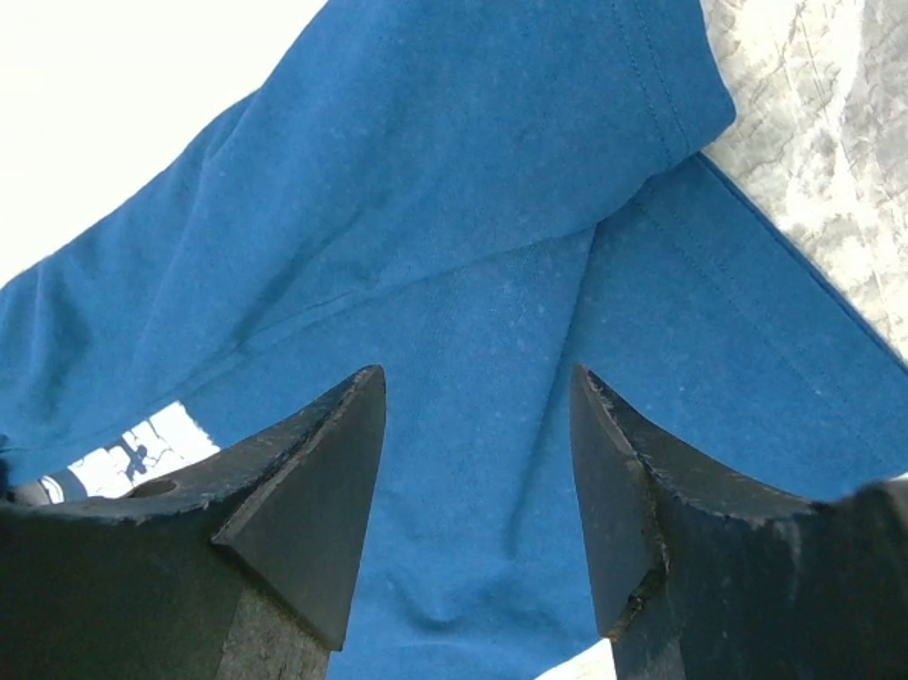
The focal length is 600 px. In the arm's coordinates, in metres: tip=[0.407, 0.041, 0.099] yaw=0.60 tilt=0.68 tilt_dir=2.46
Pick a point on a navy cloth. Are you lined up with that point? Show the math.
Navy cloth: pixel (427, 205)
Where the gripper would land if lowered vertically: (533, 311)
Error right in the picture ≈ -0.039 m
Error up in the picture ≈ 0.039 m
Picture right, in the arm's axes = (cos(yaw), sin(yaw)) = (cos(0.60), sin(0.60)) = (0.825, 0.565)
Picture up, in the arm's axes = (-sin(yaw), cos(yaw)) = (-0.565, 0.825)
Move = error right × picture right + error up × picture up = -0.039 × (0.825, 0.565) + 0.039 × (-0.565, 0.825) = (-0.054, 0.010) m
Target = tip + move = (0.407, 0.041) + (-0.054, 0.010) = (0.353, 0.051) m
Distance to move = √((-0.054)² + 0.010²) = 0.055 m
Lined up (within 0.02 m)? 0.055 ≥ 0.02, so no
